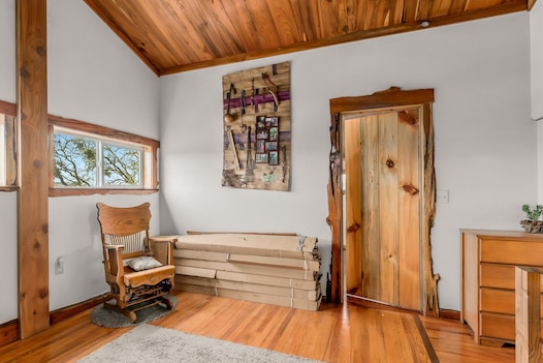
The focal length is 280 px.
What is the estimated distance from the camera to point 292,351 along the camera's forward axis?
2076 mm

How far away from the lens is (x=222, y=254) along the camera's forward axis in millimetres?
3066

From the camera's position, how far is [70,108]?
9.07 ft

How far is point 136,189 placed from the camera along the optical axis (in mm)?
3485

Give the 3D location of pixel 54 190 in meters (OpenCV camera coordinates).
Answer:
(-2.03, 0.09, 2.60)

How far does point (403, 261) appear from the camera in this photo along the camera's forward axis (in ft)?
9.72

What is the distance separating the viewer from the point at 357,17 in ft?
9.28

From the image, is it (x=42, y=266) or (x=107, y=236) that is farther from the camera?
(x=107, y=236)

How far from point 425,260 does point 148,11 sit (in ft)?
12.3

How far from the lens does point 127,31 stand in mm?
3278

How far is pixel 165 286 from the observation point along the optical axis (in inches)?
115

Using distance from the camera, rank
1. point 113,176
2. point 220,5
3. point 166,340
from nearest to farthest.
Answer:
point 166,340, point 220,5, point 113,176

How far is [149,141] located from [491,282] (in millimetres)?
3903

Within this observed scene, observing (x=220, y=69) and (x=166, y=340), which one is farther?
(x=220, y=69)

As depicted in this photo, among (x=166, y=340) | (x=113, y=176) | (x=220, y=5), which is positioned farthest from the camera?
(x=113, y=176)

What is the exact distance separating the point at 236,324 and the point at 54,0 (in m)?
3.42

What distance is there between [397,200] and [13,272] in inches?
141

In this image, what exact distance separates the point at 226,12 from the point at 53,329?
336cm

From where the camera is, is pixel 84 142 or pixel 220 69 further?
pixel 220 69

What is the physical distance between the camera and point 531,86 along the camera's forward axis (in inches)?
99.4

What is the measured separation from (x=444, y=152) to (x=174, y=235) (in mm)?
3235

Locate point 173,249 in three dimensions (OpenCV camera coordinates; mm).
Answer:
(-1137, 798, 3237)

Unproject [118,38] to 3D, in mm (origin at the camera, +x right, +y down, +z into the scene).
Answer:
(-1780, -1645, 3305)
